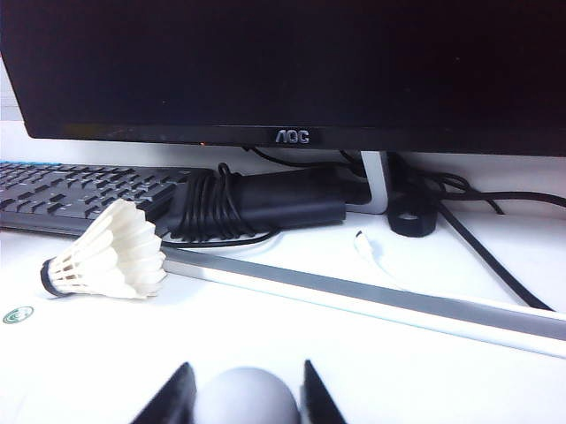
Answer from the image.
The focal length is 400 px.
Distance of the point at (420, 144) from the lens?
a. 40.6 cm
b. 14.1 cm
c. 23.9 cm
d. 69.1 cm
c
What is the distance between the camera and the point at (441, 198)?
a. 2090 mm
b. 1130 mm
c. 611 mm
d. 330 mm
d
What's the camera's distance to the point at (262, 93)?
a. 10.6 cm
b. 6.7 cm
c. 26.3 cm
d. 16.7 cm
c
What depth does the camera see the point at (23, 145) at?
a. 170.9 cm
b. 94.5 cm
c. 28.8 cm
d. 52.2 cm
d
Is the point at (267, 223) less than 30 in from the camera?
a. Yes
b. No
a
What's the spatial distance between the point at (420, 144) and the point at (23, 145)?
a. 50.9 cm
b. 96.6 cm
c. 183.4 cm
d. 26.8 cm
a
